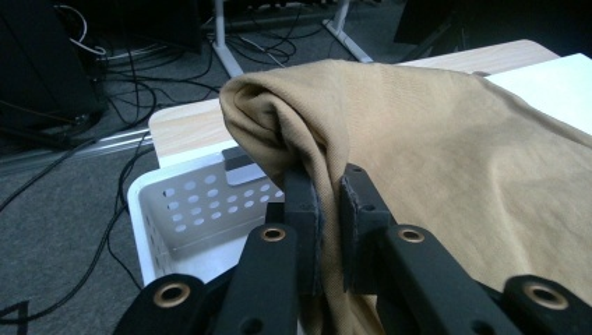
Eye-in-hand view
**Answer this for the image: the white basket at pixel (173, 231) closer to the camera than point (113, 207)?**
Yes

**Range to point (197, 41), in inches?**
About 52.4 in

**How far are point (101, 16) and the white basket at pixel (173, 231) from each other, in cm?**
About 151.6 cm

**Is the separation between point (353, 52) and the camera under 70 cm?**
No

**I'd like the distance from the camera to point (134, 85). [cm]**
About 137.4 cm

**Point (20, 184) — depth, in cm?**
About 103.5 cm

